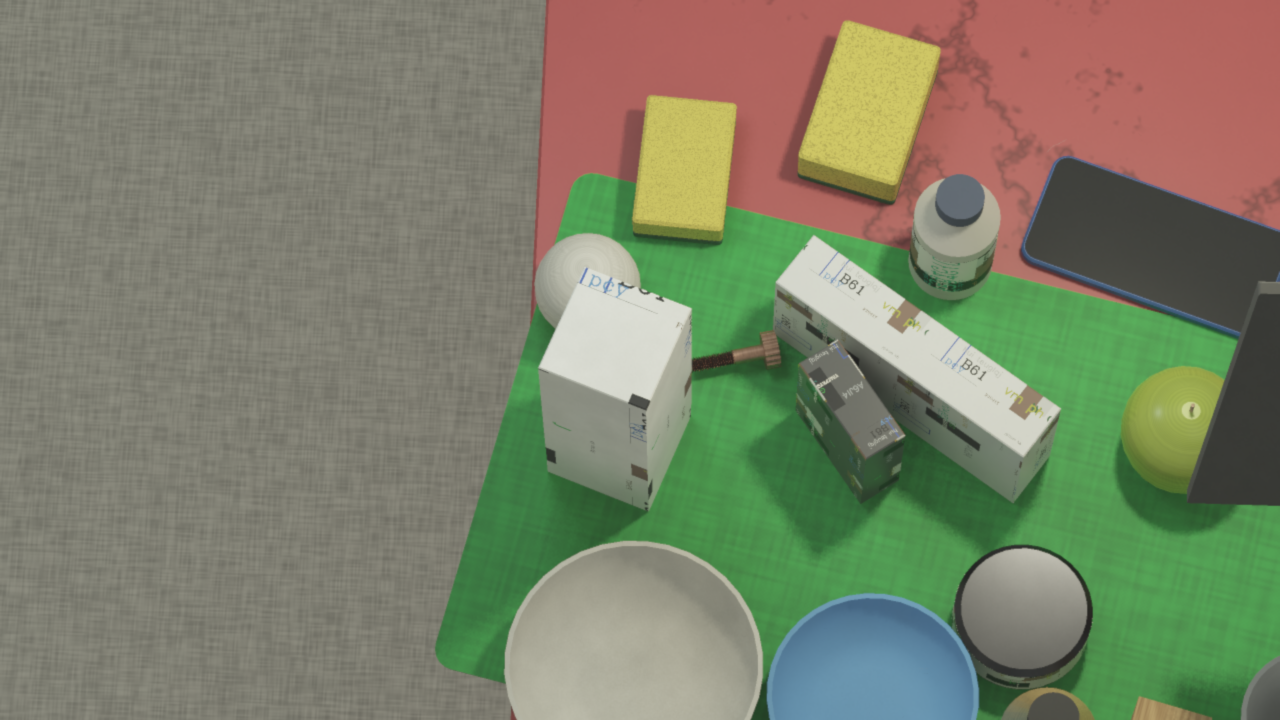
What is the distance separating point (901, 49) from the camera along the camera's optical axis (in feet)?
9.227

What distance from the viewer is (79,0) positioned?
390.1 cm

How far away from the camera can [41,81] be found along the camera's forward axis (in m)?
3.874

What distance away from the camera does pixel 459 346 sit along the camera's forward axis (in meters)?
3.786

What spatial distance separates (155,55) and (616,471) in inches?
51.19

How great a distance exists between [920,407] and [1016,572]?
4.64 inches

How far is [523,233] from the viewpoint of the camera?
3821 millimetres

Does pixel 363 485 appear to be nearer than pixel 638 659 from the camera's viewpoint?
No

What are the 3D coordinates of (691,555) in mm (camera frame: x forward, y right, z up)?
(2694, 32, -120)

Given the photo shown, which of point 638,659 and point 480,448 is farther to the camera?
point 480,448

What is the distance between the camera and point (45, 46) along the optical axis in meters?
3.886

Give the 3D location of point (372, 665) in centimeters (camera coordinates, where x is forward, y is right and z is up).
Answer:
(368.9, -22.5, -25.7)

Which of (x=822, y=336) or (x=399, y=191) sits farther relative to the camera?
(x=399, y=191)

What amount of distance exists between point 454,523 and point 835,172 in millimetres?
1013

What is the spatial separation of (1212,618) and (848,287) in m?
0.306

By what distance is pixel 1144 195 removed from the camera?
9.206ft

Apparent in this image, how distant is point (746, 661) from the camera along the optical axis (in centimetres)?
268.6
